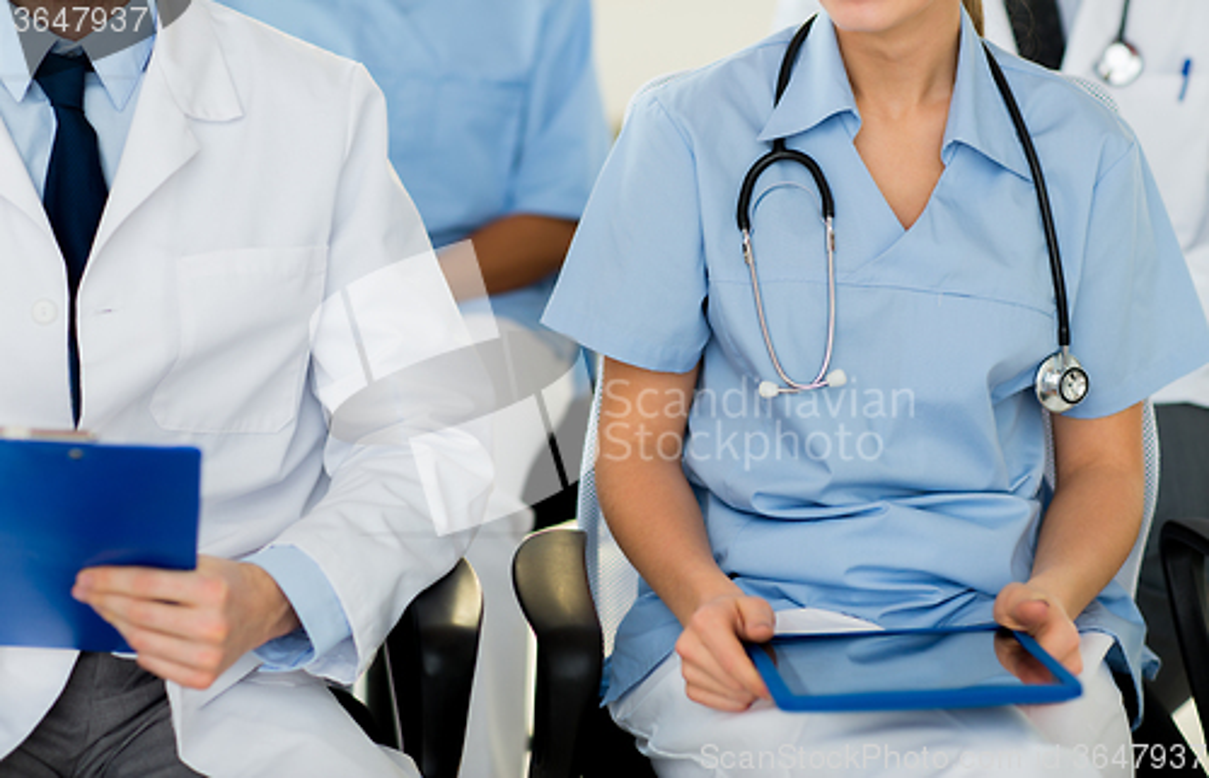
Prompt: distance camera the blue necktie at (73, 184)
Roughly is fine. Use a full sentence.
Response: Along the camera's viewing axis, the blue necktie at (73, 184) is 134 cm out.

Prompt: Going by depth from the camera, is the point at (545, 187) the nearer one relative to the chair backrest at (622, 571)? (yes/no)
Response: No

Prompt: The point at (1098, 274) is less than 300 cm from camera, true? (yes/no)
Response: Yes

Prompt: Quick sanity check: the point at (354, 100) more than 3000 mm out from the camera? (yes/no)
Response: No

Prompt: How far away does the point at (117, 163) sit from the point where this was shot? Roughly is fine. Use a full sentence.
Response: The point at (117, 163) has a depth from the camera of 137 cm.

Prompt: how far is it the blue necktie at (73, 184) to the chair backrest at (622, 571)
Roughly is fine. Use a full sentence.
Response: The distance separating the blue necktie at (73, 184) and the chair backrest at (622, 571) is roughly 56 cm.

